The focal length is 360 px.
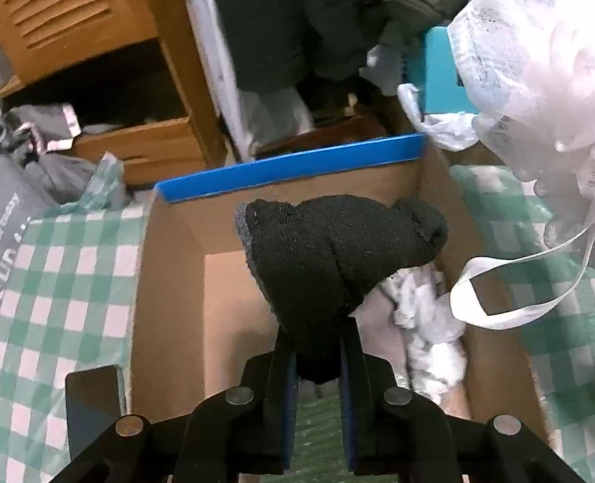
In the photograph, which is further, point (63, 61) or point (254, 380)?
point (63, 61)

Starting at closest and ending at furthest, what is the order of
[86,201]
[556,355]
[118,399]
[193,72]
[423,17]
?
[556,355] < [118,399] < [423,17] < [86,201] < [193,72]

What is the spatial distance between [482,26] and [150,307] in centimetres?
25.0

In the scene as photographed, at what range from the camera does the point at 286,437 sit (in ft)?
0.228

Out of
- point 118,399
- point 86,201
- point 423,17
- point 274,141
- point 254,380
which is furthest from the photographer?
point 274,141

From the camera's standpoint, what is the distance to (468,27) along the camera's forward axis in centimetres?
9.5

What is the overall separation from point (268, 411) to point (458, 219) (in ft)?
0.656

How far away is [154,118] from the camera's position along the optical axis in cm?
84.9

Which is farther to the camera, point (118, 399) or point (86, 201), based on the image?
point (86, 201)

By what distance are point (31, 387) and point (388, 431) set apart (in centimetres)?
42.2

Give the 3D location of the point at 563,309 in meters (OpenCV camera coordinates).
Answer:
(0.255, 0.067, 0.272)

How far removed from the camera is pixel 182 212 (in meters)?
0.307

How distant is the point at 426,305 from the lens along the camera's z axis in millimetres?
241

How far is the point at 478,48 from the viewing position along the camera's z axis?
3.69 inches

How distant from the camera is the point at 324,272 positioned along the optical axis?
0.333ft

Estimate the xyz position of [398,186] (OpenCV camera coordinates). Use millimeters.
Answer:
(87, -48, 299)

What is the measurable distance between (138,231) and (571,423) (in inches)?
19.16

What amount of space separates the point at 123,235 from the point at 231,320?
0.177 metres

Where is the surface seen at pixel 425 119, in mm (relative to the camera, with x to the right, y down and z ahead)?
(195, -187, 504)

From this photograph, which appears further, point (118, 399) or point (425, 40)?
point (425, 40)

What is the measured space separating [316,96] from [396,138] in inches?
24.90

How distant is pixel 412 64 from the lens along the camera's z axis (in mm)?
505

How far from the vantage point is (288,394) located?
0.082 m
